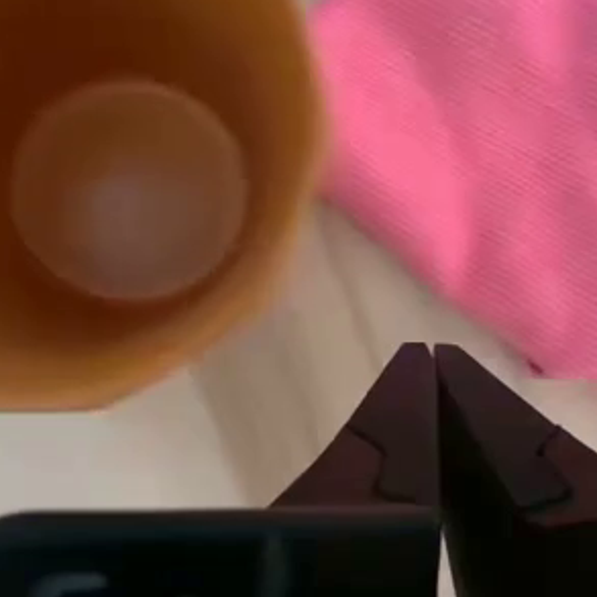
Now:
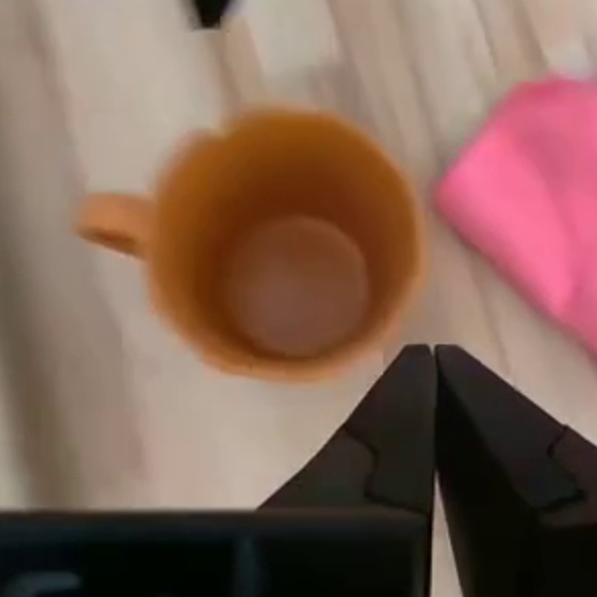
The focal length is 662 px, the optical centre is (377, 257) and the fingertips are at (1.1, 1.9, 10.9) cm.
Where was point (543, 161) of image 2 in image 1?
[424, 47]
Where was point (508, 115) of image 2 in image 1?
out of view
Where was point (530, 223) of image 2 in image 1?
[408, 149]
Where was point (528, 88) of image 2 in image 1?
out of view
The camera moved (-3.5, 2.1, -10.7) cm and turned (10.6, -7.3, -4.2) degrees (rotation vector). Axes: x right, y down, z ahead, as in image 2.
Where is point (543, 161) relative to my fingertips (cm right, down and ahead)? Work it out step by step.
Same point in image 1: (424, 47)
Lens distortion: small
Corrected for the turn = (424, 47) rotated by (-10.6, 7.3, 4.2) degrees = (517, 180)
Disparity in x = 517 − 543 = -26 px
Pixels from centre = 517 − 377 = 140 px
Depth = (focal length × move right − pixels from centre × move ahead) ÷ disparity = (662 × (-3.5) − 140 × (-10.7)) ÷ (-26) = (-2317 − (-1498)) ÷ (-26) = -819 ÷ (-26) = 31.5 cm
Right of the camera = (x − centre x) × depth ÷ focal length = (543 − 377) × 31.5 ÷ 662 = 7.9 cm
Down from the camera = (y − centre y) × depth ÷ focal length = (161 − 257) × 31.5 ÷ 662 = -4.6 cm
Offset = (right, down, depth) − fingertips = (7.9, -4.6, 31.5) − (1.1, 1.9, 10.9) = (6.8, -6.5, 20.6) cm
Between the fingers? no
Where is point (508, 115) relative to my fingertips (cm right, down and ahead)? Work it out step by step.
Same point in image 1: out of view, so can't triangulate
Depth by eye ≈ 31.6 cm
Right of the camera = (x − centre x) × depth ÷ focal length = (508 − 377) × 31.6 ÷ 662 = 6.3 cm
Down from the camera = (y − centre y) × depth ÷ focal length = (115 − 257) × 31.6 ÷ 662 = -6.8 cm
Offset = (right, down, depth) − fingertips = (6.3, -6.8, 31.6) − (1.1, 1.9, 10.9) = (5.2, -8.7, 20.7) cm
Between the fingers? no
